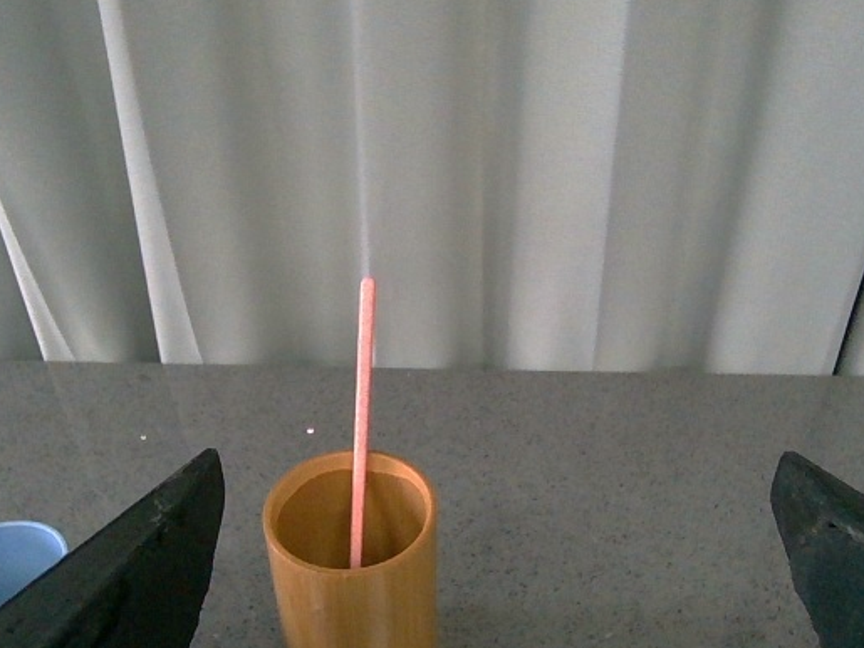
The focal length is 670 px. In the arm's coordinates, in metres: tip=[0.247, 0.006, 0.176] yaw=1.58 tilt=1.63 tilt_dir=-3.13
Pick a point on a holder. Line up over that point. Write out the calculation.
Holder: at (353, 595)
Where the gripper would land: below the picture
Gap right in the picture ≈ -0.046 m
Gap up in the picture ≈ 0.122 m
Picture right, in the arm's axes = (cos(yaw), sin(yaw)) = (cos(1.58), sin(1.58)) = (-0.009, 1.000)
Picture up, in the arm's axes = (-sin(yaw), cos(yaw)) = (-1.000, -0.009)
Move = gap right × picture right + gap up × picture up = -0.046 × (-0.009, 1.000) + 0.122 × (-1.000, -0.009) = (-0.122, -0.047) m
Target = tip + move = (0.247, 0.006) + (-0.122, -0.047) = (0.125, -0.041) m
Distance to move = √((-0.122)² + (-0.047)²) = 0.131 m
Already lined up (within 0.02 m)? 0.131 ≥ 0.02, so no
